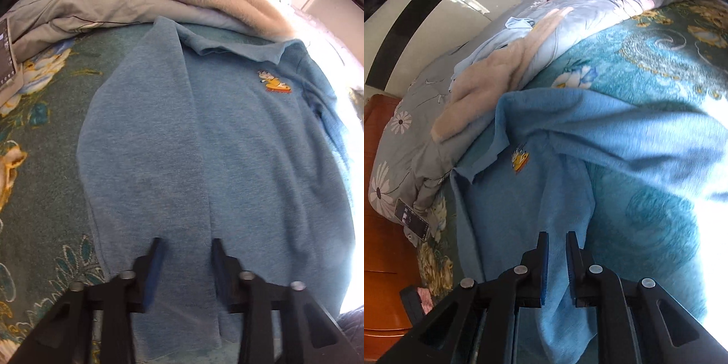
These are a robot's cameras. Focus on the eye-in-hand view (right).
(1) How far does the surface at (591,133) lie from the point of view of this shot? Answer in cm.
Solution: 20.5
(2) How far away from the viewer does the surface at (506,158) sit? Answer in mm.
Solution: 326
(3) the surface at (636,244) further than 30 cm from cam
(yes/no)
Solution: No.
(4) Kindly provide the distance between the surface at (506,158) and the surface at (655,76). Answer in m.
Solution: 0.299
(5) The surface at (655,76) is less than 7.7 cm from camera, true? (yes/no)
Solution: No.
